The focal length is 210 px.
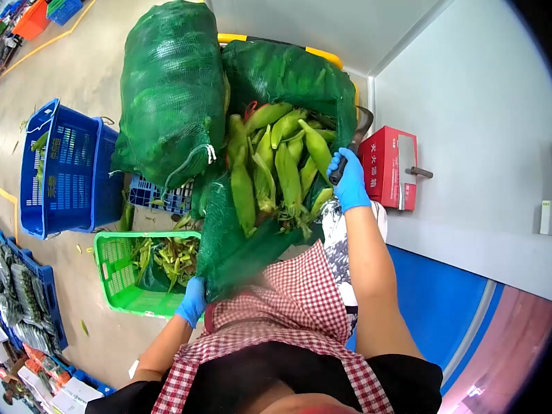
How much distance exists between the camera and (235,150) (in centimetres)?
69.9

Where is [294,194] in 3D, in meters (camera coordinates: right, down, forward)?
(0.062, -0.040, 0.707)

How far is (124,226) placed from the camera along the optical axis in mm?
1125

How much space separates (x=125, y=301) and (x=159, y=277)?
0.28 metres

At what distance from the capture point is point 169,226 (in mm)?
1193

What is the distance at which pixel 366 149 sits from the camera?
100.7 centimetres

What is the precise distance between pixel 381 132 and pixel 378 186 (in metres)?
0.25

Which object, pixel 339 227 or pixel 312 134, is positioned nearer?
pixel 339 227

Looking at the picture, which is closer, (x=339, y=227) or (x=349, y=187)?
(x=349, y=187)

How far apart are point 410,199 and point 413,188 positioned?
0.176 ft

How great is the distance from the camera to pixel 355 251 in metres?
0.37

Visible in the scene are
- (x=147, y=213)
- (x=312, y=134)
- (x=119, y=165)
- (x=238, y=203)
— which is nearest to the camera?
(x=238, y=203)

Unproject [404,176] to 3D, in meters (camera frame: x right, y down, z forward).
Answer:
(0.558, -0.129, 0.791)

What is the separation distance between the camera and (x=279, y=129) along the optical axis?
2.473 feet

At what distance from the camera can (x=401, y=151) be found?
792mm

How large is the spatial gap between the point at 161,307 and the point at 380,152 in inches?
55.81

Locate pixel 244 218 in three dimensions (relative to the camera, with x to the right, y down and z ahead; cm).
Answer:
(-10.3, 3.9, 69.6)

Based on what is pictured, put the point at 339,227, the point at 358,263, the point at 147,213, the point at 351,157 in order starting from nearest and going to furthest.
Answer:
the point at 358,263 < the point at 351,157 < the point at 339,227 < the point at 147,213

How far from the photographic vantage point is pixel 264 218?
74.1 cm

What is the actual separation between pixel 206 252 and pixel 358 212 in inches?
14.55

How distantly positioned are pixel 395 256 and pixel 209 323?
0.74 m

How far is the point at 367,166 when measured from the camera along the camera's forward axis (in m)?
0.98
